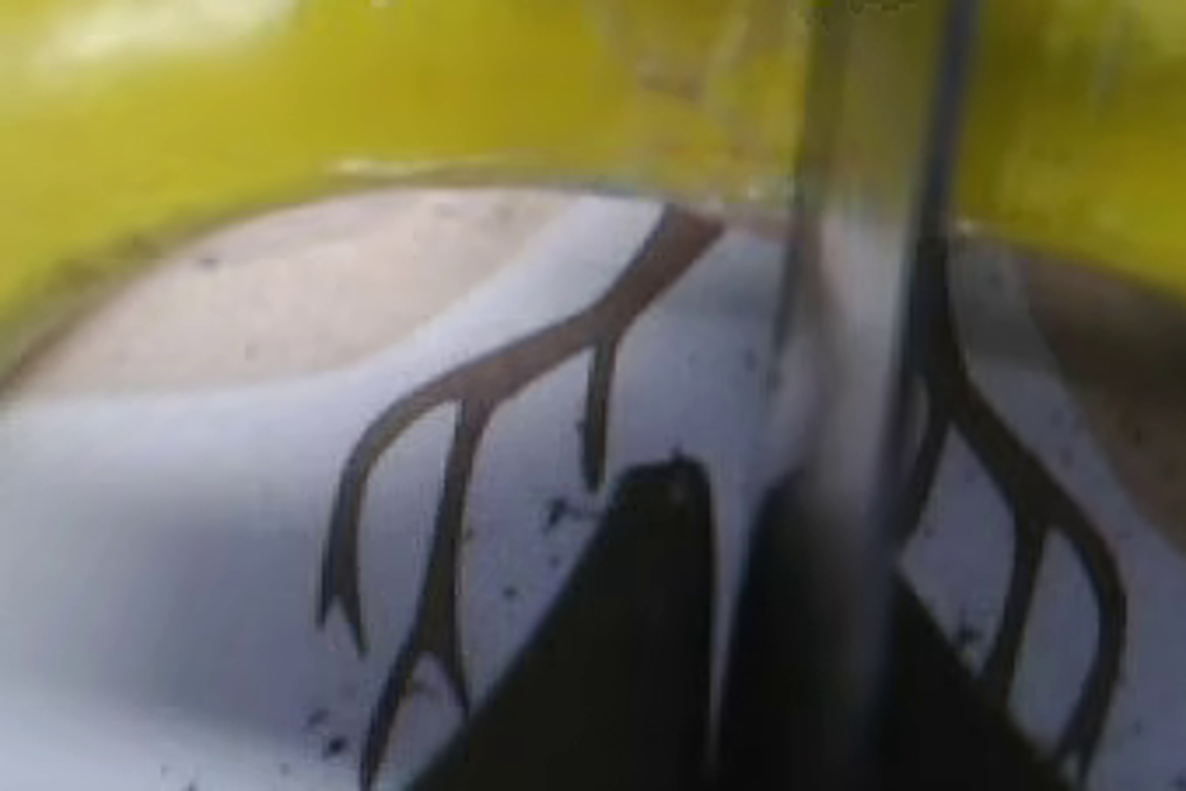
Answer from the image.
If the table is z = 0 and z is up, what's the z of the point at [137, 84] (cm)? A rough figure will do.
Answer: ~3 centimeters.
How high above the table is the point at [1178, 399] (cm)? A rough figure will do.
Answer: ~0 centimeters.
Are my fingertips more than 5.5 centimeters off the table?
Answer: No.
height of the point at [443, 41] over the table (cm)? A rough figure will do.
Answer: ~3 centimeters.
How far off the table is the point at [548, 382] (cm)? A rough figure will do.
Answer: ~0 centimeters.
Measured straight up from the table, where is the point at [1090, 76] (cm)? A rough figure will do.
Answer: ~3 centimeters.
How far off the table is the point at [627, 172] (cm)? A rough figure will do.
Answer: ~3 centimeters.
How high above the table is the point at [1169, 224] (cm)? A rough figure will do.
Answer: ~3 centimeters.
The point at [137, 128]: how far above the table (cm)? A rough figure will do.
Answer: ~3 centimeters.
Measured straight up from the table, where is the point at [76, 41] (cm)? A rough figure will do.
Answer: ~3 centimeters.
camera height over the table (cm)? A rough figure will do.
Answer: ~14 centimeters.
